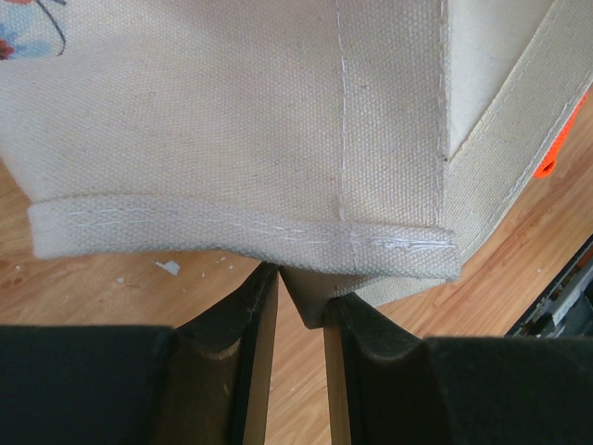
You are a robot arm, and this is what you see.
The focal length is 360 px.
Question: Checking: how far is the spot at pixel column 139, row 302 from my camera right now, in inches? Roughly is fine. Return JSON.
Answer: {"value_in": 9}

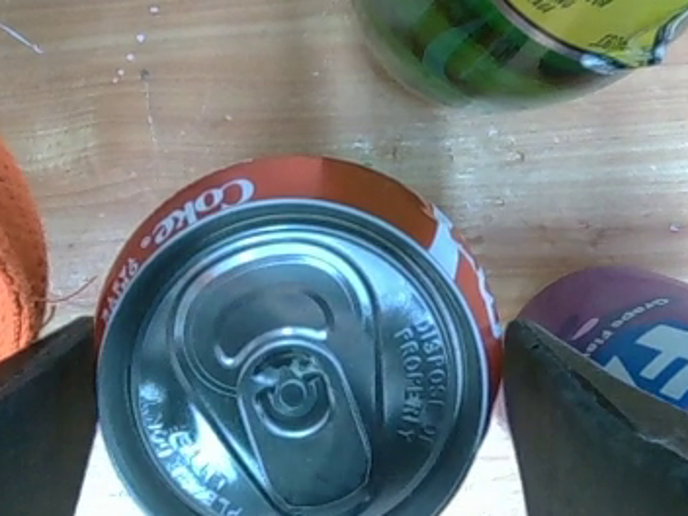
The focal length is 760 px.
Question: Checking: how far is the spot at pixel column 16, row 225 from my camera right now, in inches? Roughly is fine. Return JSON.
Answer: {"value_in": 4}

